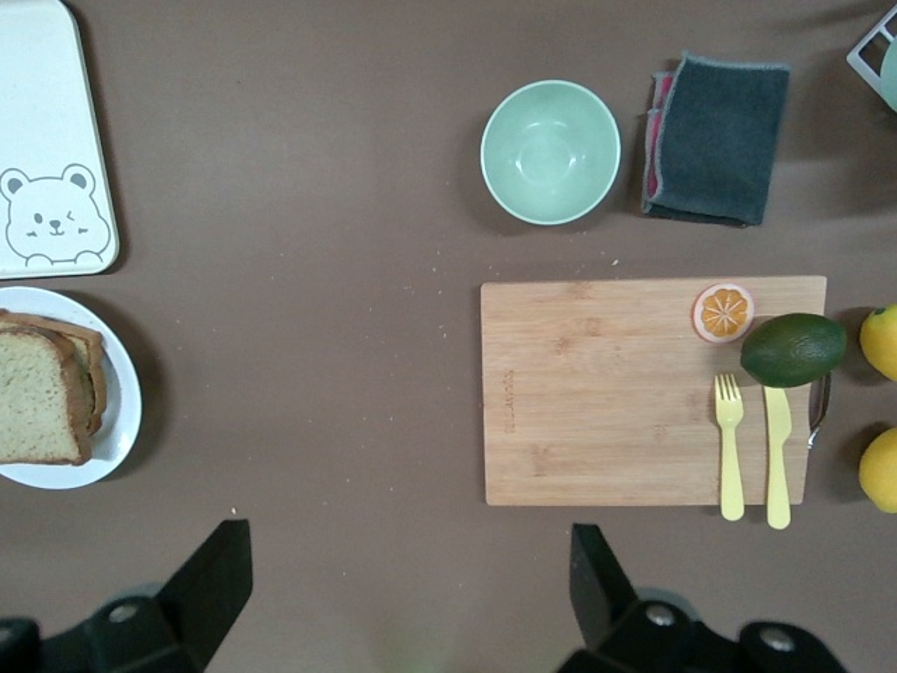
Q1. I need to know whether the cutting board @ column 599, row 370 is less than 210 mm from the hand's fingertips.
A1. Nope

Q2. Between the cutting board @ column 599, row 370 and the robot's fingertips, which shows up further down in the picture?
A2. The robot's fingertips

